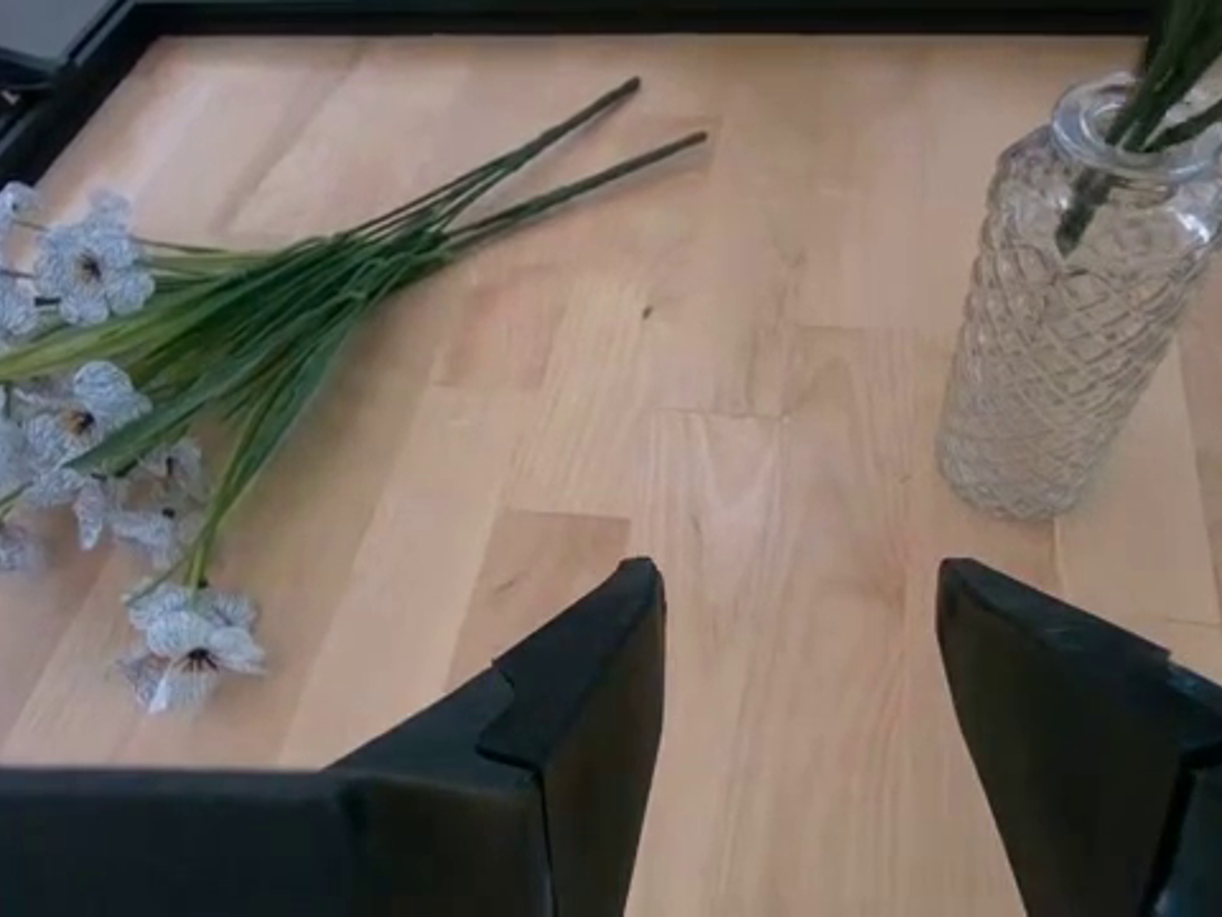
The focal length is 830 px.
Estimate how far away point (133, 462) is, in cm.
27.7
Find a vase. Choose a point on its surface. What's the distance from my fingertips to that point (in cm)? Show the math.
Where the fingertips would meet: at (801, 610), depth ≈ 11.0 cm
Vase: at (1078, 301), depth ≈ 18.9 cm
Forward = object depth - fingertip depth = 18.9 - 11.0 = 7.9 cm
Right of the fingertips ≈ 7.1 cm
Down from the fingertips ≈ -5.7 cm
Straight-line distance = √(forward² + right² + down²) = √(7.9² + 7.1² + (-5.7)²) = 12.1 cm
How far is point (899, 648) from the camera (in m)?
0.25
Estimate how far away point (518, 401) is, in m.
0.31
